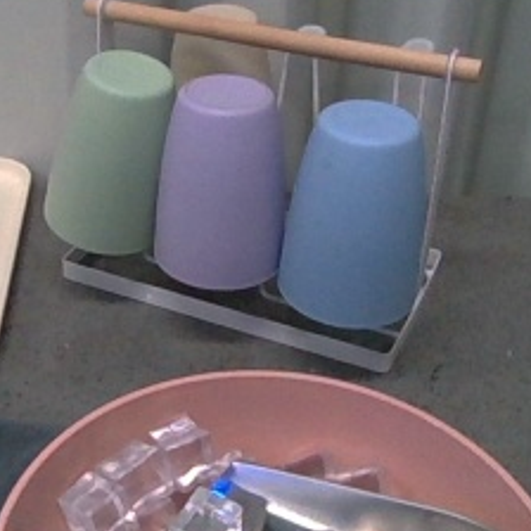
If the camera panned right, would the pale green cup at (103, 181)'s distance from the centre of the view grow? yes
In the picture, is moving to the pale green cup from the centre a move towards or away from the right edge? away from
